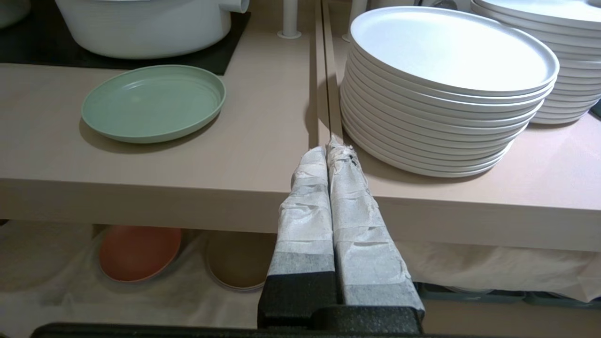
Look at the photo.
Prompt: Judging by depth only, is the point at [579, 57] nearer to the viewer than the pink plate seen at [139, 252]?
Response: Yes.

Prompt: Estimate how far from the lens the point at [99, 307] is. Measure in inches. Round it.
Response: ~27 inches.

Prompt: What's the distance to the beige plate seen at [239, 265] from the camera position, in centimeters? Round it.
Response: ~70 centimeters.

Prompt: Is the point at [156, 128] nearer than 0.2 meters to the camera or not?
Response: No.

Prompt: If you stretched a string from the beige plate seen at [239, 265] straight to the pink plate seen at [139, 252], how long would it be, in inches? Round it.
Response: ~9 inches.

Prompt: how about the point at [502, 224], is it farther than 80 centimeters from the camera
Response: No.

